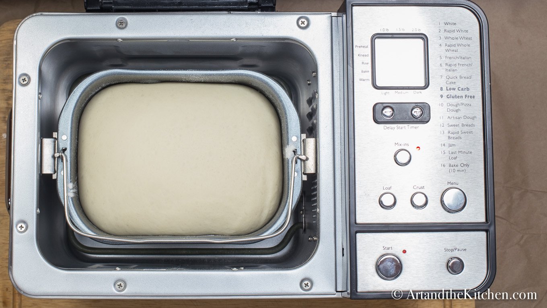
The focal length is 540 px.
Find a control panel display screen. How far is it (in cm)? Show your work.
Position in the image: (399, 62)
Edges: (373, 48), (426, 77)
Apparent span = sqrt((426 - 373)**2 + (77 - 48)**2) = 60 px
Real span ~ 5.1 cm
Depth = focal length * real span / apparent span = 540 * 5.1 / 60 = 45.9 cm
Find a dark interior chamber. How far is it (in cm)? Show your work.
Position in the image: (177, 56)
Edges: (42, 177), (315, 135)
Apparent span = sqrt((315 - 42)**2 + (177 - 135)**2) = 276 px
Real span ~ 25.6 cm
Depth = focal length * real span / apparent span = 540 * 25.6 / 276 = 50.1 cm
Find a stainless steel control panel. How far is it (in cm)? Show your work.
Position in the image: (399, 106)
Edges: (413, 7), (422, 222)
Apparent span = sqrt((422 - 413)**2 + (222 - 7)**2) = 215 px
Real span ~ 18.0 cm
Depth = focal length * real span / apparent span = 540 * 18.0 / 215 = 45.2 cm
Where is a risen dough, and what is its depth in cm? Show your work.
Position in the image: (179, 160)
Edges: (77, 158), (281, 160)
Apparent span = sqrt((281 - 77)**2 + (160 - 158)**2) = 204 px
Real span ~ 17.4 cm
Depth = focal length * real span / apparent span = 540 * 17.4 / 204 = 46.1 cm
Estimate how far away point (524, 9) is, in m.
0.662
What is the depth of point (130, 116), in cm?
46.3
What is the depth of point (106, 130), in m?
0.461
